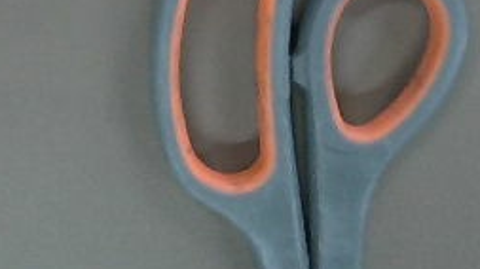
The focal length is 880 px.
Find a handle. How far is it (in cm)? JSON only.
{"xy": [257, 197], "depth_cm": 21.9}
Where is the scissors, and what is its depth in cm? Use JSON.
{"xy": [306, 249], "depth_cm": 22.4}
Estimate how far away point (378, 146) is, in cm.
22.1
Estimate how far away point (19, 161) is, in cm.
22.2
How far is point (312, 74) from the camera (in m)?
0.217
